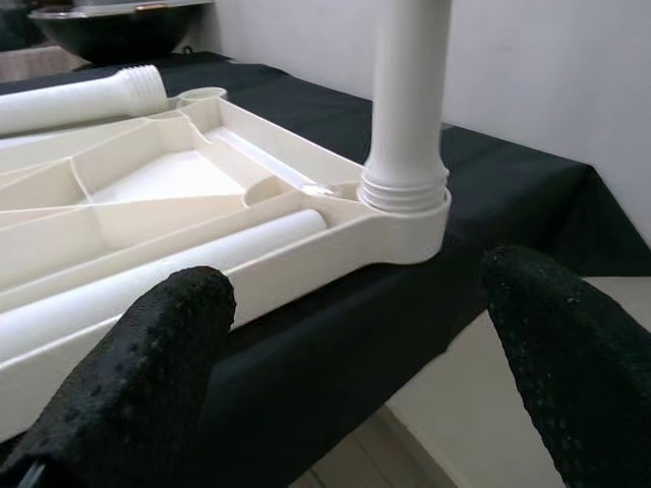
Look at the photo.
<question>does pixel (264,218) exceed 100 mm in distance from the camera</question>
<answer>Yes.</answer>
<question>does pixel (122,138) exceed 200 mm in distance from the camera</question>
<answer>Yes.</answer>
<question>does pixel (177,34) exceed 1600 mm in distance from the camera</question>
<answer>No.</answer>
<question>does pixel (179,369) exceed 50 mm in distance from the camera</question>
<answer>Yes.</answer>
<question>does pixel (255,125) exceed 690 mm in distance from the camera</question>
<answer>No.</answer>
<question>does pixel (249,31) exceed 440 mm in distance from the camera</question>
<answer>Yes.</answer>
